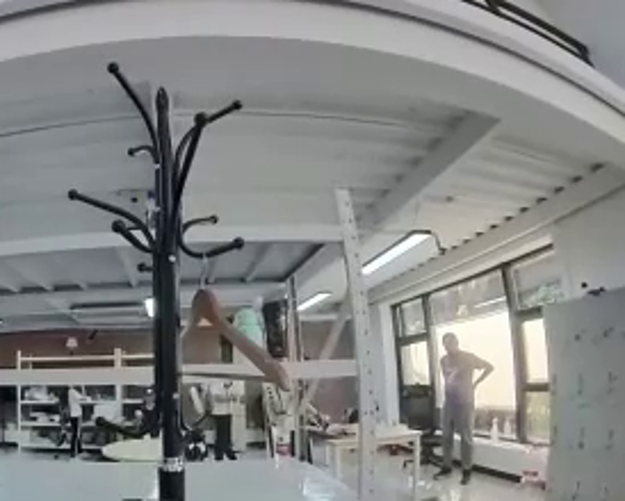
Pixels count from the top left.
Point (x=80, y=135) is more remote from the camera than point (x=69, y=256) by 0.8 metres.
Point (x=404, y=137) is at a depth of 2.6 metres.
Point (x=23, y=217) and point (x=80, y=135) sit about 1.3 metres from each other.
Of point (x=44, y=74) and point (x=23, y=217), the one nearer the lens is point (x=44, y=74).
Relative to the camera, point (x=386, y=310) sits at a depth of 5.2 metres.
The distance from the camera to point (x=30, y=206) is 2.2 metres.
